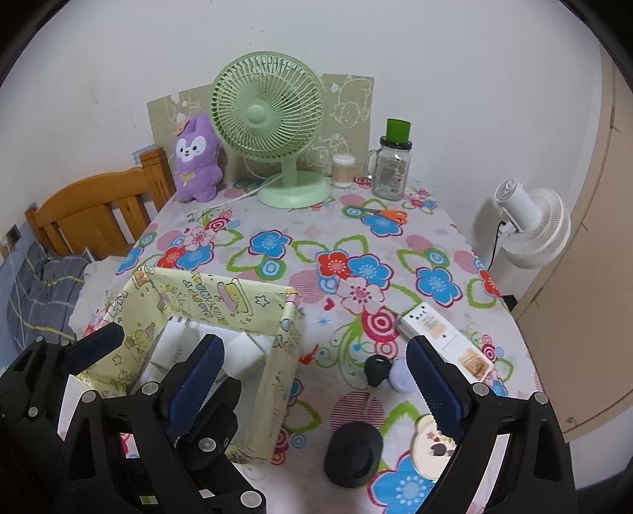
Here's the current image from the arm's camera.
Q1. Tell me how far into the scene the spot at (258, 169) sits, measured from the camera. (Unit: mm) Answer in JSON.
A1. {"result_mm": 609}

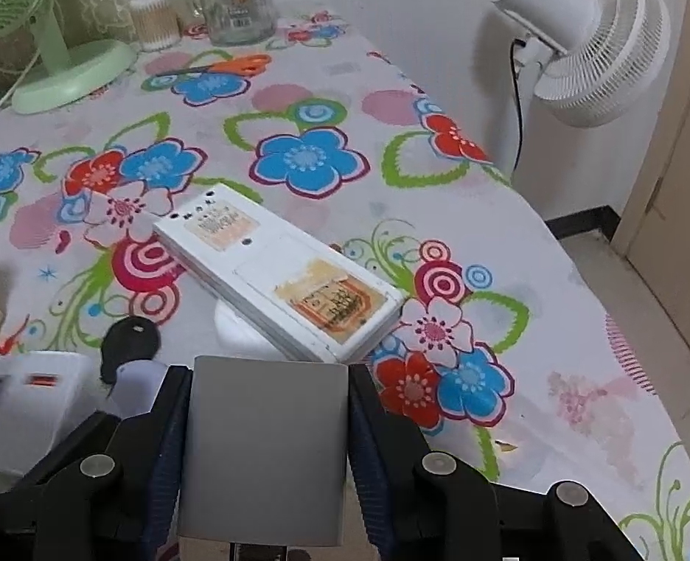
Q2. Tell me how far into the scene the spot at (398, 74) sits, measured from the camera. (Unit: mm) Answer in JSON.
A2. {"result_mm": 397}

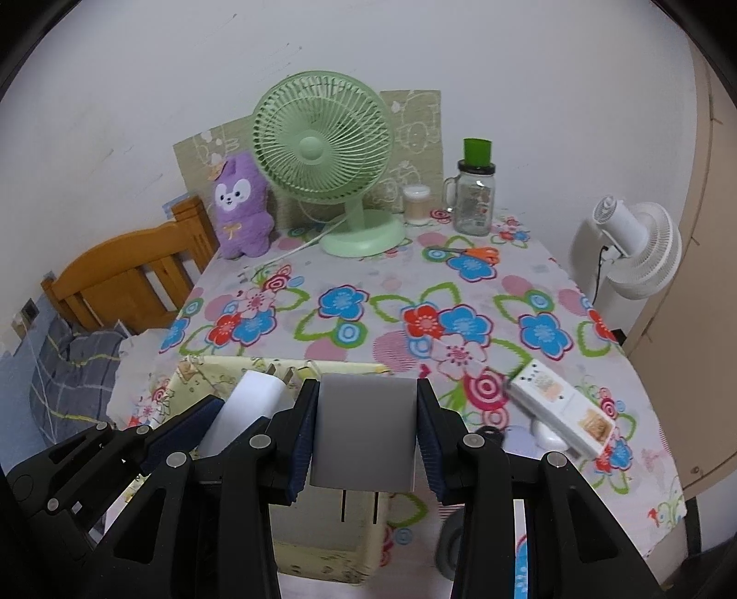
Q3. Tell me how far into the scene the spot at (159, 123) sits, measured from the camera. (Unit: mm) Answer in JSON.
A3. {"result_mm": 403}

